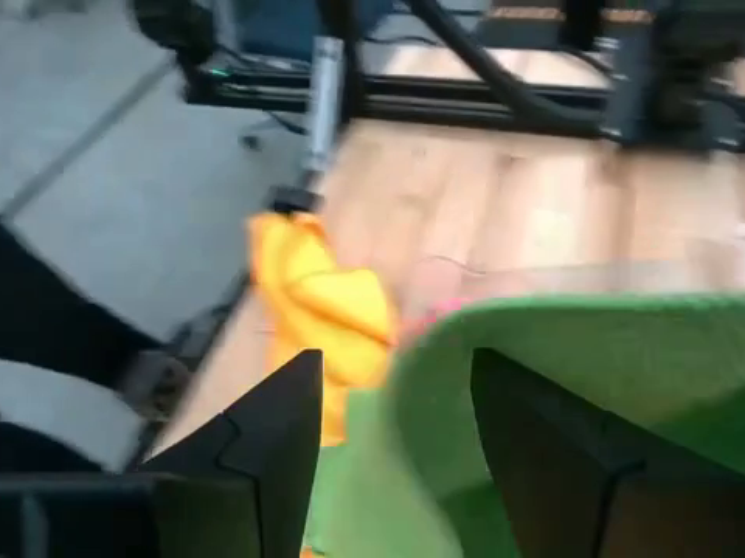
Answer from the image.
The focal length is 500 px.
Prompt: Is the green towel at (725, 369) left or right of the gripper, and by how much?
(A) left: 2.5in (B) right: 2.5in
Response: (B)

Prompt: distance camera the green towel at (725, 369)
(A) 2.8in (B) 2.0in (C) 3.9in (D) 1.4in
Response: (C)

